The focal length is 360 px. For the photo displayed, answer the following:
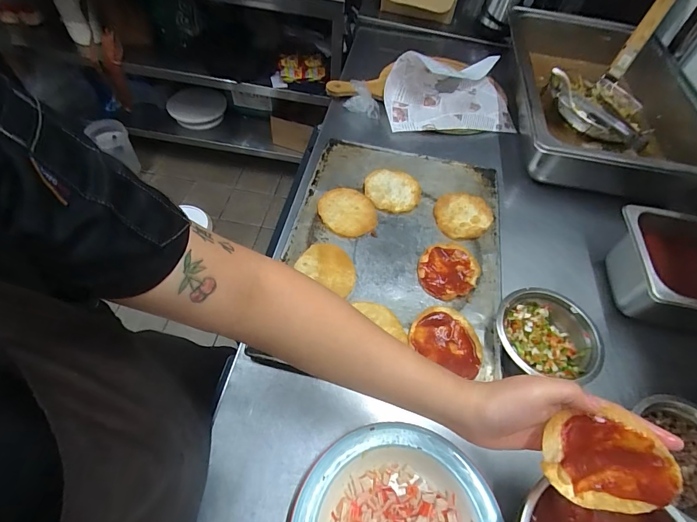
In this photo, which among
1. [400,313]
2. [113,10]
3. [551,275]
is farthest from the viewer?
[113,10]

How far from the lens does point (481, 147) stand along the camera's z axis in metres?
0.721

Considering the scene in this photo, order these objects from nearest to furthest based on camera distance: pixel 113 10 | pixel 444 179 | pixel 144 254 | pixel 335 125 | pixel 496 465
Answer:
pixel 144 254 < pixel 496 465 < pixel 444 179 < pixel 335 125 < pixel 113 10

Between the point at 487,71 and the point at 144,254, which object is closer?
the point at 144,254

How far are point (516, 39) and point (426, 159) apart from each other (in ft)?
1.780

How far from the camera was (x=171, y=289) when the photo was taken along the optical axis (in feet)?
0.799

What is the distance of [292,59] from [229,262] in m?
1.342

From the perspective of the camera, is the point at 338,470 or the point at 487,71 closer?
the point at 338,470

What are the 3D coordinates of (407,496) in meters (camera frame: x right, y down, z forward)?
(0.063, 0.252, 0.387)

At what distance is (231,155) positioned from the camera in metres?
1.680

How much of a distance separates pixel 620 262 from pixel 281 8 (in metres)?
1.110

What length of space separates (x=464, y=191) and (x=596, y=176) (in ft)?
0.940

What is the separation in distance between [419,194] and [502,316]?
0.849 ft

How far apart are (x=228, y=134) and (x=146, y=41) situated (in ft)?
1.449

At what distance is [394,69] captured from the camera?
0.777m

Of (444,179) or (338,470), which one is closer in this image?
(338,470)

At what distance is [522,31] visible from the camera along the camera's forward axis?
91.7 centimetres

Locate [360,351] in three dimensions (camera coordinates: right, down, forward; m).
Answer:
(0.010, 0.078, 0.311)

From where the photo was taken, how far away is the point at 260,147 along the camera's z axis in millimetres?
1630

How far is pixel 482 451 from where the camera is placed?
0.434 meters

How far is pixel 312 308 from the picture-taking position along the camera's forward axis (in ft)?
1.012

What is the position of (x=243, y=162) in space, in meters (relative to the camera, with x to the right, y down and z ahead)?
(-0.491, -0.461, 1.693)

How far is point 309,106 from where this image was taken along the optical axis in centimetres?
139.7
